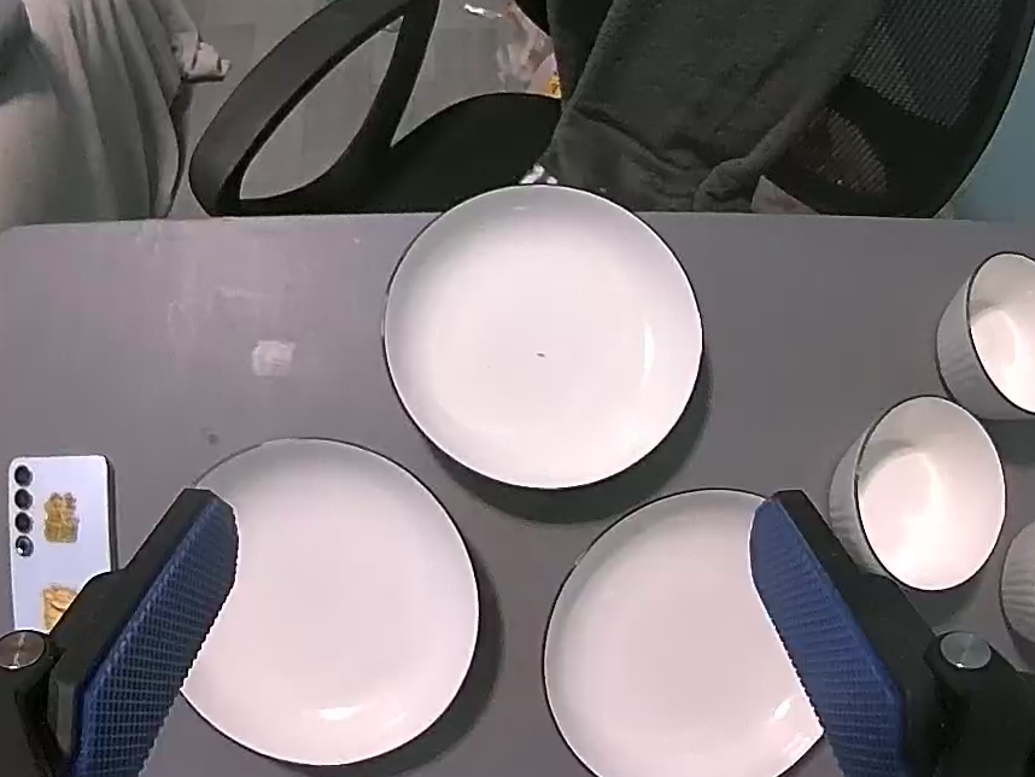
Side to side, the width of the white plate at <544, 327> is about 15.9 centimetres.
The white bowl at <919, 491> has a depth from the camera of 36.5 centimetres.
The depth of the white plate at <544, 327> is 39.0 centimetres.
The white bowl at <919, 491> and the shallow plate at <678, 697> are 18.1 centimetres apart.
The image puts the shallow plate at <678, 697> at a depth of 32.3 centimetres.
